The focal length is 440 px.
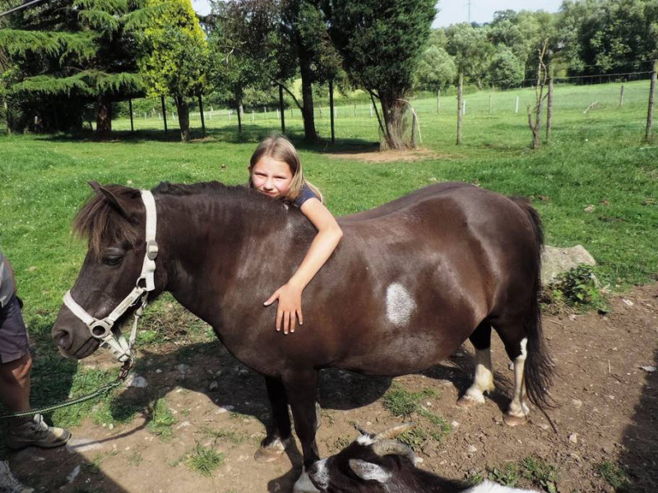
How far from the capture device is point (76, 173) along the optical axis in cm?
1220

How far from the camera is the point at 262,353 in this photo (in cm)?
250

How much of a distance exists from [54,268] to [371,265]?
5601 mm

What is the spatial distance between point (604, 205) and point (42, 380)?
31.3ft

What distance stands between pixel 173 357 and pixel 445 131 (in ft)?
71.9

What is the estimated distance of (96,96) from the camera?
25.3 m

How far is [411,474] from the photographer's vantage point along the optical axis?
6.77 ft

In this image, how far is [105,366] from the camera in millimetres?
4266

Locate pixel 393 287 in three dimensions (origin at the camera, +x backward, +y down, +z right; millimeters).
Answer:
(-2717, 256, 398)

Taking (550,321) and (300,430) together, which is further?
(550,321)

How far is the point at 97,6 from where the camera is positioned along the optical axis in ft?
73.8

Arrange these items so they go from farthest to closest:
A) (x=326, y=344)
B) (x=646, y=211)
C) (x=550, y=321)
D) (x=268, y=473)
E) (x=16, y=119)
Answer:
(x=16, y=119) → (x=646, y=211) → (x=550, y=321) → (x=268, y=473) → (x=326, y=344)

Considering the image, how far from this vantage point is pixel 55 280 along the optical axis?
6.01m

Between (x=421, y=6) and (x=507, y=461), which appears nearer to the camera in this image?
(x=507, y=461)

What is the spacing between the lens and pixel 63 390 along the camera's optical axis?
391 centimetres

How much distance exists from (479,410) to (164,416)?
2604mm

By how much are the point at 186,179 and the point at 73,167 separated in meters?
5.01

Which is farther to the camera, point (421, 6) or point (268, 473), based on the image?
point (421, 6)

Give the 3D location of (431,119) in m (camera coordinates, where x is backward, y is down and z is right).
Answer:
(-31.83, -9.18, 7.40)

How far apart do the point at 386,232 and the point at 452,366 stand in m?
2.18

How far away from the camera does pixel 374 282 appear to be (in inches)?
105

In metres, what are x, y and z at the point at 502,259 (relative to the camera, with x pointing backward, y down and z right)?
(-3.15, 0.09, 1.24)

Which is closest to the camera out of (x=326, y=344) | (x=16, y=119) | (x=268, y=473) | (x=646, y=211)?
(x=326, y=344)
